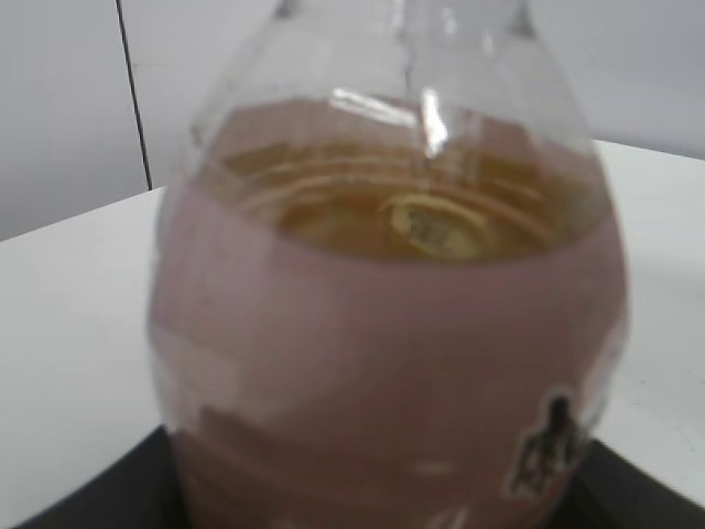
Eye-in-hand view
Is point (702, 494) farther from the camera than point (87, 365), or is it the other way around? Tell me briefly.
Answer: The more distant is point (87, 365).
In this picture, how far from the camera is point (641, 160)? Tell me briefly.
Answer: Close to 55.7 cm.
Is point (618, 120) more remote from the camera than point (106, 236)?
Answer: yep
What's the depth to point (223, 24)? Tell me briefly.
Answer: About 58.4 cm from the camera.
